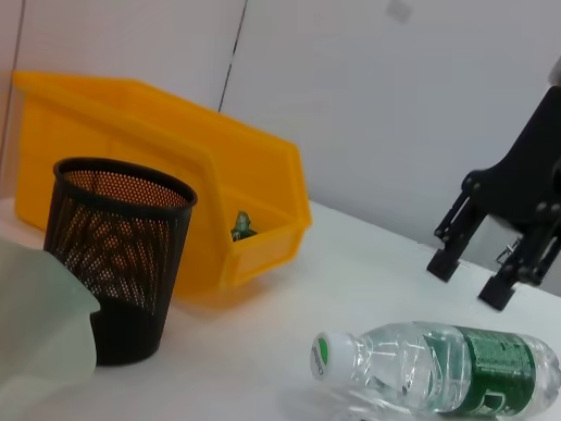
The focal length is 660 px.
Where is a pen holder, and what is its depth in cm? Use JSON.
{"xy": [116, 255], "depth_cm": 37.5}
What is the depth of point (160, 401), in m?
0.381
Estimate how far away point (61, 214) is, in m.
0.372
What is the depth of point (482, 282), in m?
0.786
